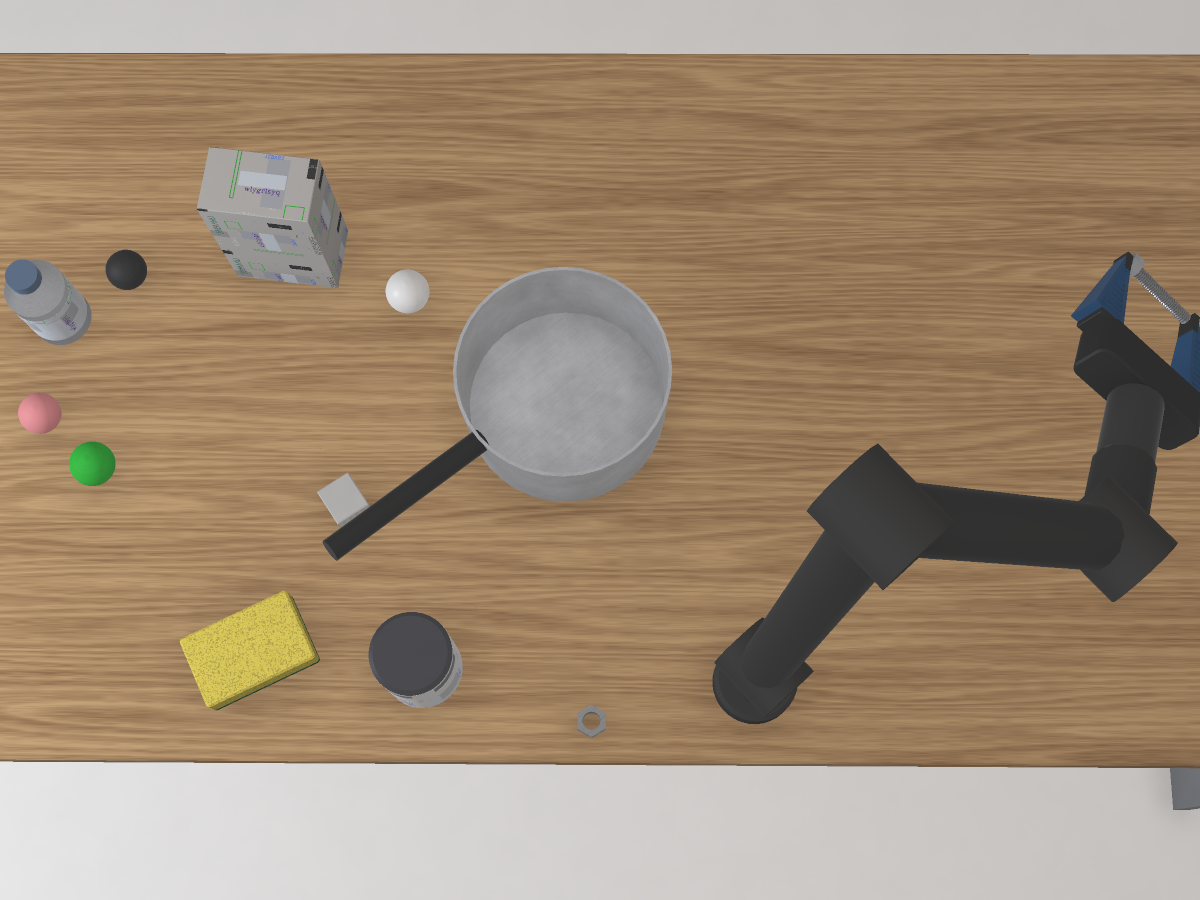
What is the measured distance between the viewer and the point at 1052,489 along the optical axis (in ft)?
5.351

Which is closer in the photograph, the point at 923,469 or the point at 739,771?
the point at 923,469

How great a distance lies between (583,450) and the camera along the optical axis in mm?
1641

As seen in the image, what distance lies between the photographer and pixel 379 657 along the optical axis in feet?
4.874

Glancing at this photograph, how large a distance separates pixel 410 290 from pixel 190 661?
40.8cm

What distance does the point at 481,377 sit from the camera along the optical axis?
5.447 feet

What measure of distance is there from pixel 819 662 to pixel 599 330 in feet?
1.270

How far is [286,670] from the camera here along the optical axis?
5.129ft

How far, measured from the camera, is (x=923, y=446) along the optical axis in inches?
64.68

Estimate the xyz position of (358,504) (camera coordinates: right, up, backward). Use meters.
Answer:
(-0.228, -0.052, -1.602)

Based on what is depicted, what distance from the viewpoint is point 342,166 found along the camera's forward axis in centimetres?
172.2

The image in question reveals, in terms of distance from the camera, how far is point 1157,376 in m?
1.237

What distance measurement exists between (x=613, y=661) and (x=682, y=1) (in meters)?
1.222

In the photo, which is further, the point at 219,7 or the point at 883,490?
the point at 219,7

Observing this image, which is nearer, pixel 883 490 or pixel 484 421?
pixel 883 490

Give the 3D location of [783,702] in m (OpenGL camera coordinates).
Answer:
(0.168, -0.230, -1.547)

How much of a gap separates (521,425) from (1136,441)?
647 millimetres

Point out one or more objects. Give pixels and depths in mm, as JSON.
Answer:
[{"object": "nut", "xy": [584, 714], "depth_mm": 1567}, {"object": "bottle", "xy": [46, 301], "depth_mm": 1589}]
